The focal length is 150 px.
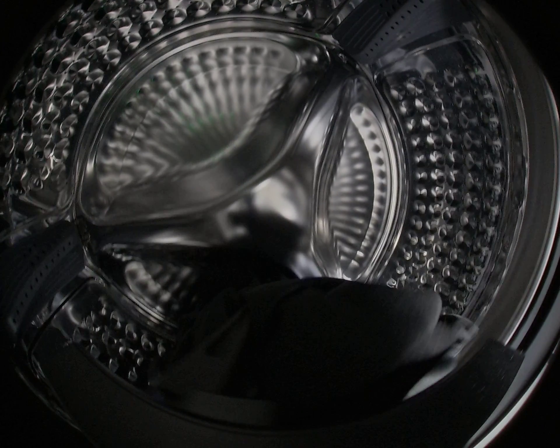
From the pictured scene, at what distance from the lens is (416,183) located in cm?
19.7
